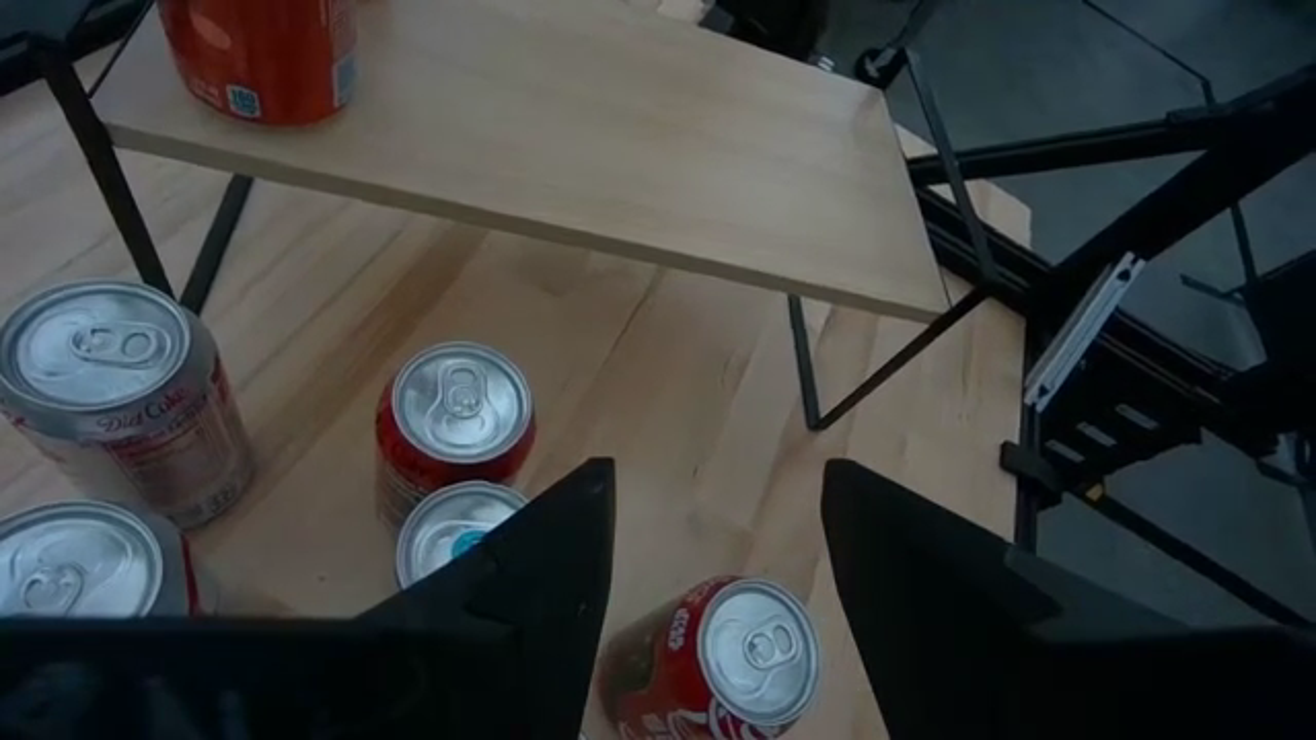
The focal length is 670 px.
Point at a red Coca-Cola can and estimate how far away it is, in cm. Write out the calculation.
Position in the image: (455, 418)
Opposite edges: (377, 453), (526, 388)
Size in pixels = √((526 − 377)² + (453 − 388)²) = 163 px
Real size ≈ 6.4 cm
Distance from the camera = focal length × real size ÷ size in pixels = 670 × 6.4 ÷ 163 = 26.3 cm
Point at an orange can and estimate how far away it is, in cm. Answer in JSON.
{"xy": [262, 50], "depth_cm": 24.8}
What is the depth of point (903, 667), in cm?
7.9
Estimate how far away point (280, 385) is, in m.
0.37
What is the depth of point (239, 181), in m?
0.42
